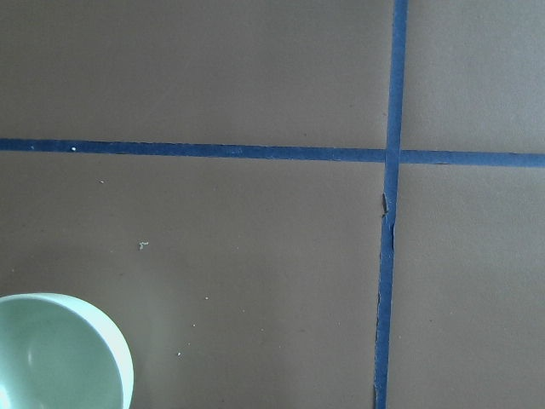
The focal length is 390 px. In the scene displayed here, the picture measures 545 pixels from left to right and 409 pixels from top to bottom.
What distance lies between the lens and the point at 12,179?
0.321 m

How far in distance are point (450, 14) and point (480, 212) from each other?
0.149 m

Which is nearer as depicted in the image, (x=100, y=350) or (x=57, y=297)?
(x=57, y=297)

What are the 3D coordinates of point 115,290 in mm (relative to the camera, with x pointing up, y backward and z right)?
(-71, -320, -129)

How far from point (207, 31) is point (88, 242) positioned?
0.632ft

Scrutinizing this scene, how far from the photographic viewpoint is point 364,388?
309 mm

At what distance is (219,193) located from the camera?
31.0cm

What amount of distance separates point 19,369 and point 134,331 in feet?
0.311

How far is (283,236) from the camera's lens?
1.009ft

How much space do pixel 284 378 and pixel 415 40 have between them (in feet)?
0.916

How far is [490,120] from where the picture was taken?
29.3cm

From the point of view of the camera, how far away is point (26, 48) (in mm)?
315

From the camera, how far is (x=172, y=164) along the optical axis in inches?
12.25

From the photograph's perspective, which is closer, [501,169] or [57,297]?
[57,297]

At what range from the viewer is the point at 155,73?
30.9 centimetres

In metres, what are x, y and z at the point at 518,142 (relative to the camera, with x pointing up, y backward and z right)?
(0.045, -0.292, 0.182)

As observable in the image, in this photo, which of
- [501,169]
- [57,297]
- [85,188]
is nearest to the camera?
[57,297]

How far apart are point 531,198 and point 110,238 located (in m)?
0.327

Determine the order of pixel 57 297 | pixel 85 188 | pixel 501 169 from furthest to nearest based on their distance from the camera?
pixel 85 188 > pixel 501 169 > pixel 57 297

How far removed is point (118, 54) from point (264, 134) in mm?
132

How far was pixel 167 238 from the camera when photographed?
12.38 inches

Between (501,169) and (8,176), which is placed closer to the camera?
(501,169)

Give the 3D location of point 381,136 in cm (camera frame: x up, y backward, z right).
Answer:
(5.0, -29.9, 8.2)
